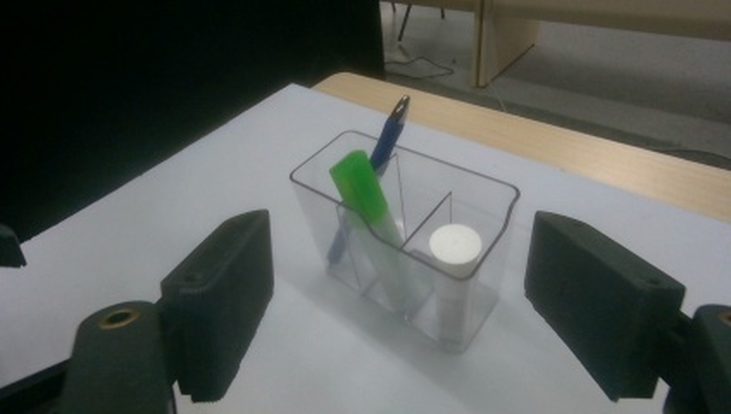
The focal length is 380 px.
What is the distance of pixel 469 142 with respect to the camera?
404 mm

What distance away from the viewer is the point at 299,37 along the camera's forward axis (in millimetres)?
1124

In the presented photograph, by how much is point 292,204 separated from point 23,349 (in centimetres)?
24.3

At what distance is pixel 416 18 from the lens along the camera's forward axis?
2.570m

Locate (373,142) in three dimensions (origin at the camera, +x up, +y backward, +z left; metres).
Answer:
(0.044, -0.258, -0.006)

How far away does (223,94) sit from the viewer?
924 millimetres

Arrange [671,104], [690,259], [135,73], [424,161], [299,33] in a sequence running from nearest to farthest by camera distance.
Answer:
[424,161] < [690,259] < [135,73] < [299,33] < [671,104]

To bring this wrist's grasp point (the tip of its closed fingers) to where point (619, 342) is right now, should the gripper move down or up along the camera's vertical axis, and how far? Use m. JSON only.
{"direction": "down", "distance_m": 0.019}

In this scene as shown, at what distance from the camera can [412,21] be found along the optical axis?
252.9 centimetres

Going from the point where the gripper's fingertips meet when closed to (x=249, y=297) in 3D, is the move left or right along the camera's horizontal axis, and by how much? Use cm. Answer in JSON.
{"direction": "left", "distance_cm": 3.4}

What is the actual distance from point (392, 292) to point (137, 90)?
74.9 centimetres

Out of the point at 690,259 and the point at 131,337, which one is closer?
the point at 131,337

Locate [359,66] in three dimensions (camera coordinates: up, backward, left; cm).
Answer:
(53.1, -141.4, 2.1)

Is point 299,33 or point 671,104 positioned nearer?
point 299,33

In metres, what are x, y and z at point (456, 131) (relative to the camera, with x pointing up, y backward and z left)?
(0.092, -0.459, -0.111)

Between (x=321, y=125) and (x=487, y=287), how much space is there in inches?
12.63

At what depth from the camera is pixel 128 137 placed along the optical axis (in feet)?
2.482

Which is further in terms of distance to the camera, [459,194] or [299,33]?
[299,33]

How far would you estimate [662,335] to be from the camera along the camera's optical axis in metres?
0.065

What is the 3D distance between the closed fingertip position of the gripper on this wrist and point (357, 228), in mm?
107

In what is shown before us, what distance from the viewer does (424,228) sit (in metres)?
0.225

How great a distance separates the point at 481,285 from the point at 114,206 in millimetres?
404

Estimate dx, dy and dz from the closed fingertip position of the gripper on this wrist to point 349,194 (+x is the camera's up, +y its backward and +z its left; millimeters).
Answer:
(14, -100, 18)

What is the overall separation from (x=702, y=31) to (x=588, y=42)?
0.883 metres

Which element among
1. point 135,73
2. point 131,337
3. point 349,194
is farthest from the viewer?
point 135,73

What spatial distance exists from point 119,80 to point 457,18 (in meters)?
2.288

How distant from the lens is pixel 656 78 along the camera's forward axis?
1.649 metres
